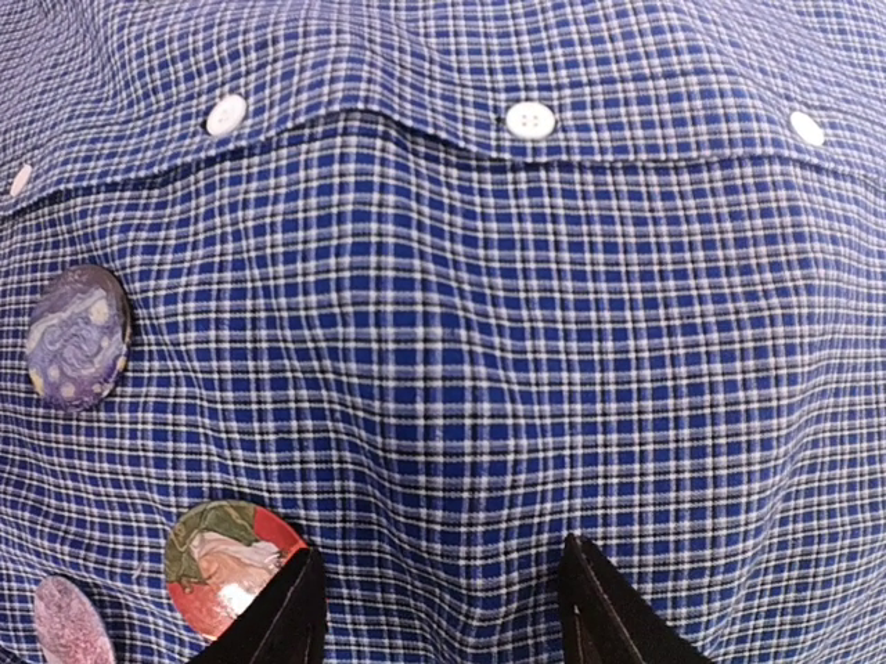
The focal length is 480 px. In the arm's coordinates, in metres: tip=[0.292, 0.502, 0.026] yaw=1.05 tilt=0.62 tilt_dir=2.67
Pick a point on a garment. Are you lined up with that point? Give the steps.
Garment: at (435, 335)
Spot straight below the gripper: (436, 569)
Offset right in the picture ≈ 0.001 m
Offset up in the picture ≈ 0.051 m
Picture right, in the arm's axes = (cos(yaw), sin(yaw)) = (cos(1.05), sin(1.05)) = (0.498, 0.867)
Picture up, in the arm's axes = (-sin(yaw), cos(yaw)) = (-0.867, 0.498)
Move = offset right * picture right + offset up * picture up = 0.001 * (0.498, 0.867) + 0.051 * (-0.867, 0.498) = (-0.044, 0.026) m
New position = tip + move = (0.292, 0.502) + (-0.044, 0.026) = (0.248, 0.528) m
Length of the move = sqrt((-0.044)^2 + 0.026^2) = 0.051 m
Lined up (within 0.02 m)? 0.051 >= 0.02, so no
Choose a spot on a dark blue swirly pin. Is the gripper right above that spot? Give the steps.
Dark blue swirly pin: at (80, 321)
Spot straight below the gripper: (436, 569)
Offset right in the picture ≈ -0.101 m
Offset up in the picture ≈ 0.057 m
Picture right, in the arm's axes = (cos(yaw), sin(yaw)) = (cos(1.05), sin(1.05)) = (0.498, 0.867)
Picture up, in the arm's axes = (-sin(yaw), cos(yaw)) = (-0.867, 0.498)
Move = offset right * picture right + offset up * picture up = -0.101 * (0.498, 0.867) + 0.057 * (-0.867, 0.498) = (-0.100, -0.059) m
New position = tip + move = (0.292, 0.502) + (-0.100, -0.059) = (0.192, 0.443) m
Length of the move = sqrt((-0.100)^2 + (-0.059)^2) = 0.116 m
Lined up (within 0.02 m)? 0.116 >= 0.02, so no
